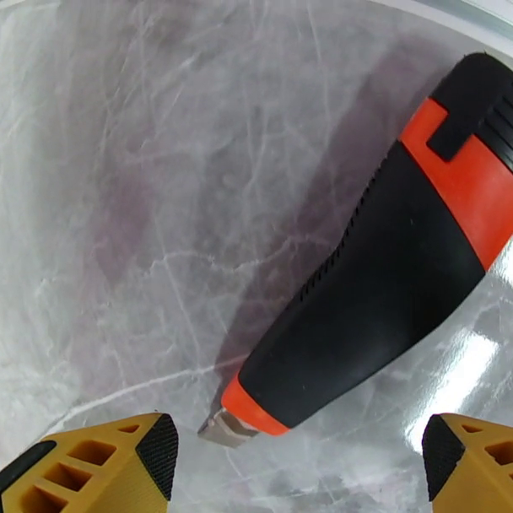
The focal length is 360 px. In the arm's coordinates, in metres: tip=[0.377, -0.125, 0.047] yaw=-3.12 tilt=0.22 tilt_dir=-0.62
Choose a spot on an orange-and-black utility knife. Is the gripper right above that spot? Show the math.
Orange-and-black utility knife: pixel (390, 253)
Spot straight below the gripper: (315, 389)
Offset right in the image ≈ 0.019 m
Offset up in the image ≈ 0.048 m
Image right, in the arm's axes = (cos(yaw), sin(yaw)) = (cos(-3.12), sin(-3.12)) = (-1.000, -0.022)
Image up, in the arm's axes = (-sin(yaw), cos(yaw)) = (0.022, -1.000)
Move = offset right × image right + offset up × image up = 0.019 × (-1.000, -0.022) + 0.048 × (0.022, -1.000) = (-0.018, -0.048) m
New position = tip + move = (0.377, -0.125) + (-0.018, -0.048) = (0.359, -0.173) m
Distance to move = √((-0.018)² + (-0.048)²) = 0.051 m
Lined up (within 0.02 m)? 0.051 ≥ 0.02, so no
